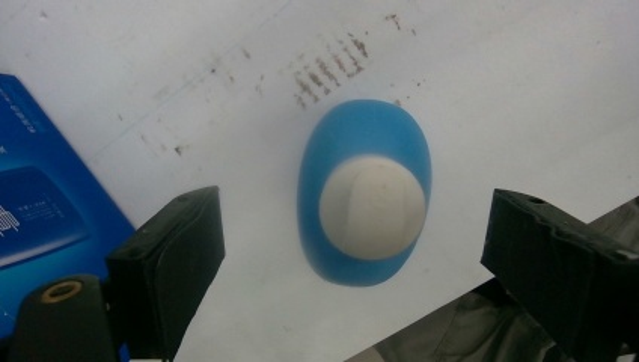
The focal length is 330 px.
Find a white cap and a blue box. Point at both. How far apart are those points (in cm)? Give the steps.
White cap: pixel (373, 205), depth: about 9.1 cm
Blue box: pixel (47, 204), depth: about 23.9 cm
Gap across the image: about 21.6 cm
Depth gap = 23.9 - 9.1 = 14.8 cm
Distance = sqrt(gap across the image^2 + depth gap^2) = sqrt(21.6^2 + 14.8^2) = 26.2 cm
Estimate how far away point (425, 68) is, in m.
0.270
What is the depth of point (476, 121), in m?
0.276
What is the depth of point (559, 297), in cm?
7.1
